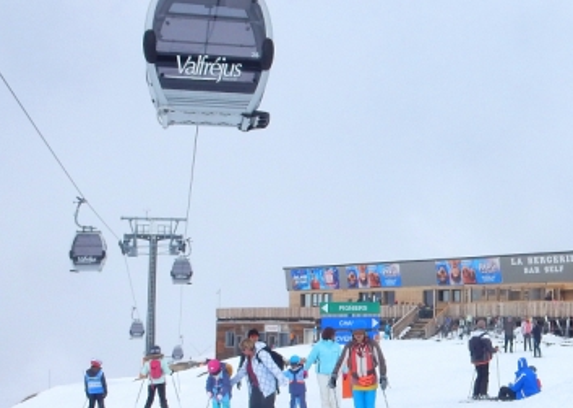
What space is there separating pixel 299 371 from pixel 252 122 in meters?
6.47

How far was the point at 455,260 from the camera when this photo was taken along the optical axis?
52415 mm

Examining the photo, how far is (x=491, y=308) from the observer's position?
46.2 m

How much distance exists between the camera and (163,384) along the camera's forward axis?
17.3 m

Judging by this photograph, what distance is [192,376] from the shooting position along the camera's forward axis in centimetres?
3348

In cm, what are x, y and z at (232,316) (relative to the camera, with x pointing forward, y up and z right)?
(5395, -778, -371)

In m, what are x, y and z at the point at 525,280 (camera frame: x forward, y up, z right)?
(49.43, -4.94, 15.45)

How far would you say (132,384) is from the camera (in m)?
34.1

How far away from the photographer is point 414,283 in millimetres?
54322

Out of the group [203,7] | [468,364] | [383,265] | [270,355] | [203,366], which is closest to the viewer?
[203,7]

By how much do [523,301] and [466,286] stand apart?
5781mm

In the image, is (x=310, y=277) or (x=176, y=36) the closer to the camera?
(x=176, y=36)

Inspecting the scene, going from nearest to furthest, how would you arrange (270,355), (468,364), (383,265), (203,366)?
(270,355)
(468,364)
(203,366)
(383,265)

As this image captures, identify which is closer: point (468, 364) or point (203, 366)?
point (468, 364)

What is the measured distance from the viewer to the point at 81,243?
30216 millimetres

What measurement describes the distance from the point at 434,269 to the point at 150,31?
45.3 meters

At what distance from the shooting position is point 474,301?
167 feet

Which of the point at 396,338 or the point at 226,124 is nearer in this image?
the point at 226,124

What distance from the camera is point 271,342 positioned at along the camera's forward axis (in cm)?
5149

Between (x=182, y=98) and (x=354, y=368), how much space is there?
171 inches

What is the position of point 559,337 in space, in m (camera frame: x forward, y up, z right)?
(40.05, -7.01, 14.36)

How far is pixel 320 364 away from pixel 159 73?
21.9 feet

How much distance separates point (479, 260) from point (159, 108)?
43.8 meters
